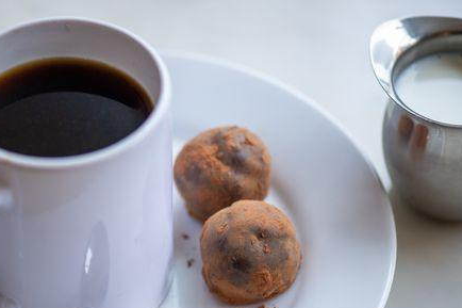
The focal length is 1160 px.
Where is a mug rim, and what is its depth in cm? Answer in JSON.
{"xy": [64, 160], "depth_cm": 39.8}
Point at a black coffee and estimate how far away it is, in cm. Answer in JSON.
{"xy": [58, 107], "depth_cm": 44.3}
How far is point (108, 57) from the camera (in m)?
0.46
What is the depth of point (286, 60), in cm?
61.9
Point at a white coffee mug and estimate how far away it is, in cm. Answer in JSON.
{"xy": [51, 210], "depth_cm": 40.6}
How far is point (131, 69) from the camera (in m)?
0.45
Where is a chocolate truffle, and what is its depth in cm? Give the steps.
Pixel: (249, 253)
Edge pixels: (231, 303), (266, 203)
Apparent size = sqrt((266 - 231)^2 + (303 - 203)^2) = 106 px
Actual size ≈ 4.2 cm
Distance = focal length * actual size / apparent size = 1160 * 4.2 / 106 = 46.0 cm
